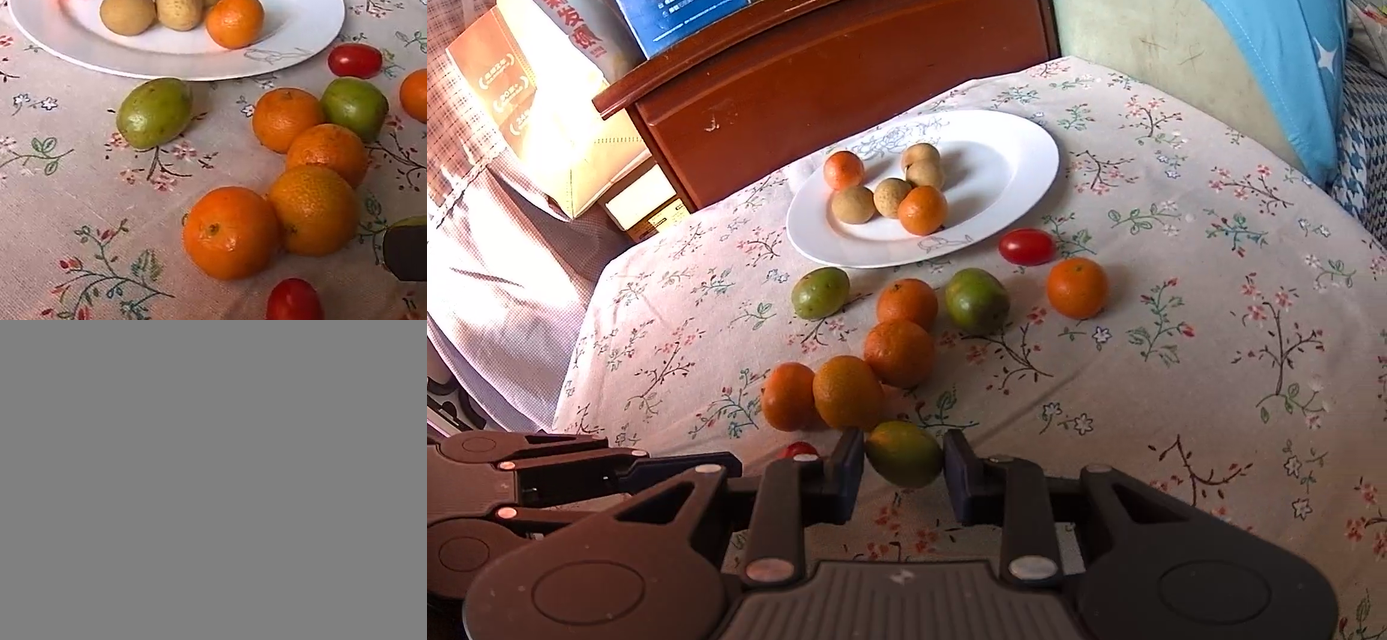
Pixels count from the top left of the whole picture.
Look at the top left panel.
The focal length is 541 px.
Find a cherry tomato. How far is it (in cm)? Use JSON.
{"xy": [294, 313], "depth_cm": 17.5}
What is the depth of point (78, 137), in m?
0.228
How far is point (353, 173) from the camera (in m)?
0.214
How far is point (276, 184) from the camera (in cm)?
19.7
